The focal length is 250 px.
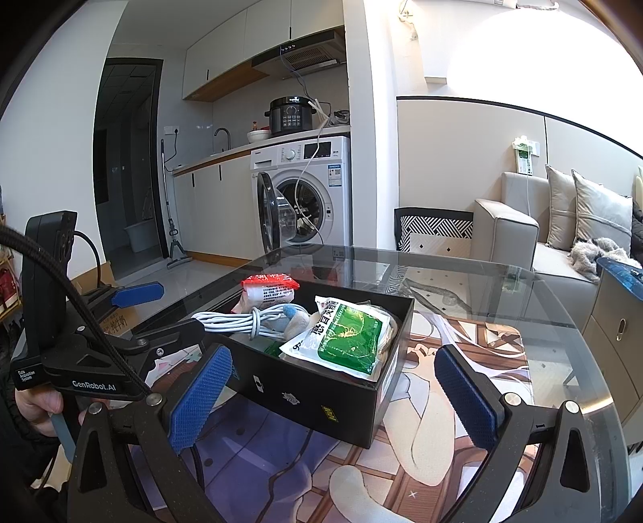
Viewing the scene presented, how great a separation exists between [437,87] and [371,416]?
5.983ft

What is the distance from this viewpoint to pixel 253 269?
1.801 ft

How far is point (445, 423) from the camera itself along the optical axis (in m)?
0.17

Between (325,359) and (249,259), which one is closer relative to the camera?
(325,359)

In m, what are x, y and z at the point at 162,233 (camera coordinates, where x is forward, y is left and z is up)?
(1.939, 1.634, 0.443)

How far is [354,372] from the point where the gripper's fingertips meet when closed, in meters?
0.04

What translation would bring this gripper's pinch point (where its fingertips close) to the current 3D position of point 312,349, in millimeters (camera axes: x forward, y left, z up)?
(39, 16, -13)

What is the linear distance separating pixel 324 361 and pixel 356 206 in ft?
3.62

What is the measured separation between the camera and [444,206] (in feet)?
4.74

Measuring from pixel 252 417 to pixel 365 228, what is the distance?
1116mm

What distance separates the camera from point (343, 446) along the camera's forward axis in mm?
160

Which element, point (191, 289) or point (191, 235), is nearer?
point (191, 289)

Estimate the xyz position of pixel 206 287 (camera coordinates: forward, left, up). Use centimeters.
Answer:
(46.3, 26.1, -1.6)

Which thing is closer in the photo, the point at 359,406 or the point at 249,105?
the point at 359,406

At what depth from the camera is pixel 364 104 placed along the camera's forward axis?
0.95m

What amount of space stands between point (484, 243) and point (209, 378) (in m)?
1.13

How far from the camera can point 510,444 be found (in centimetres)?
4.1

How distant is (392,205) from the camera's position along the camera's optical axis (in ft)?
4.68

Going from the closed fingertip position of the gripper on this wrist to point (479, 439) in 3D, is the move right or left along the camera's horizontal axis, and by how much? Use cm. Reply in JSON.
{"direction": "right", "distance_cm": 4.7}

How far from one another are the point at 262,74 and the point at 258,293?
7.455 feet

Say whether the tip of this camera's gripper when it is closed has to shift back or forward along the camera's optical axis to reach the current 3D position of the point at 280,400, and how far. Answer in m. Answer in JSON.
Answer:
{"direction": "forward", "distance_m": 0.048}

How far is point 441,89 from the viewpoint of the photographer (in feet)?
3.80

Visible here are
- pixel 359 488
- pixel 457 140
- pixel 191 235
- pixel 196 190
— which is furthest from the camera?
pixel 191 235

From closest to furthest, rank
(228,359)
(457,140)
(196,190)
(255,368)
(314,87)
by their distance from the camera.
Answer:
(228,359), (255,368), (457,140), (314,87), (196,190)

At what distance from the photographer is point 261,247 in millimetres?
1666

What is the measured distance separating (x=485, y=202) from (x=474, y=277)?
32.93 inches

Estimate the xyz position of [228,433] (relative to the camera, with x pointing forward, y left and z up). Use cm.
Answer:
(16.8, 9.0, -13.1)
